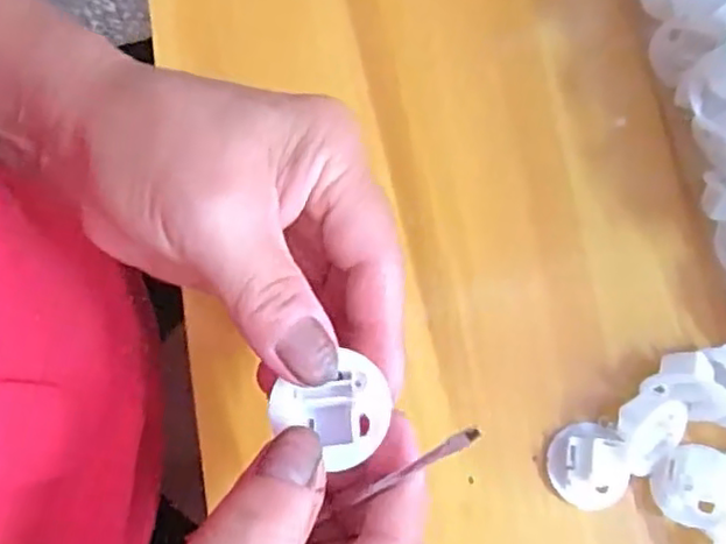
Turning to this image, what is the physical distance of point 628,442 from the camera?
0.287m

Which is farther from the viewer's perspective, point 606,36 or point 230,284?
point 606,36

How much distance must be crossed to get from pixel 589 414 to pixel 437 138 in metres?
0.137

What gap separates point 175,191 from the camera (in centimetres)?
18.8

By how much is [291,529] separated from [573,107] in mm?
246

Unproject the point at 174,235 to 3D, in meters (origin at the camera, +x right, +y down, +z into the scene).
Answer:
(-0.049, -0.009, 0.190)

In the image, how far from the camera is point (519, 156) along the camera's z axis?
334mm

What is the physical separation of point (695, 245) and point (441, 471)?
5.89 inches

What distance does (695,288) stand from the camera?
0.318m

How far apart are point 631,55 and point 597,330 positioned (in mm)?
139

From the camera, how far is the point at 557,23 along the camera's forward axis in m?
0.350

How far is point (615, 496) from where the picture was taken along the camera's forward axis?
0.291 metres

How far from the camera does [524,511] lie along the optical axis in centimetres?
29.8

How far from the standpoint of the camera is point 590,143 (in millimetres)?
340

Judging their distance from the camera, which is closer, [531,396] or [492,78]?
[531,396]

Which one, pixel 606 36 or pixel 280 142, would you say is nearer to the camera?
pixel 280 142

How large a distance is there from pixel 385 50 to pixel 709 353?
193mm

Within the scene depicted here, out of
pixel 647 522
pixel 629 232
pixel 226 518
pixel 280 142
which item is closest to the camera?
pixel 226 518

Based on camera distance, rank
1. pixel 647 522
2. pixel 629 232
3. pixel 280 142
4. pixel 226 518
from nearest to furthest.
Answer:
pixel 226 518 → pixel 280 142 → pixel 647 522 → pixel 629 232

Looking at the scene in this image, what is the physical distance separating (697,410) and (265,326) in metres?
0.195

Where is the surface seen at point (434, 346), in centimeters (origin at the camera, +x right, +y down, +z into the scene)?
(3.0, 3.1, 30.8)

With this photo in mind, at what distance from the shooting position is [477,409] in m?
0.302

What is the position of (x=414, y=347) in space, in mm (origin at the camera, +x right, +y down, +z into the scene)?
(21, 32, 307)
